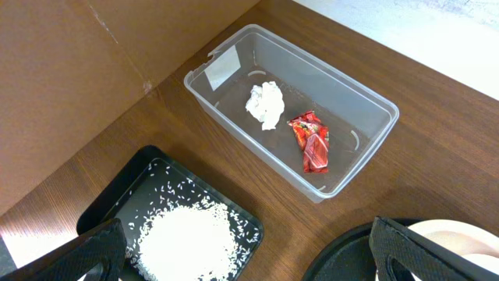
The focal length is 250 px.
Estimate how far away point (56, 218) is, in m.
0.460
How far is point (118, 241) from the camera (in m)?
0.090
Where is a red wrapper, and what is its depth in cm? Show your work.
Location: (310, 129)
Edges: (304, 113), (323, 172)
Apparent span = √((323 − 304)² + (172 − 113)²) = 62 px
True span ≈ 11.3 cm
Depth = focal length × true span / apparent span = 250 × 11.3 / 62 = 45.6 cm
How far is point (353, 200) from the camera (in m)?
0.423
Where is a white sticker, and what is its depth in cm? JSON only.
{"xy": [226, 65], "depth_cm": 50.2}
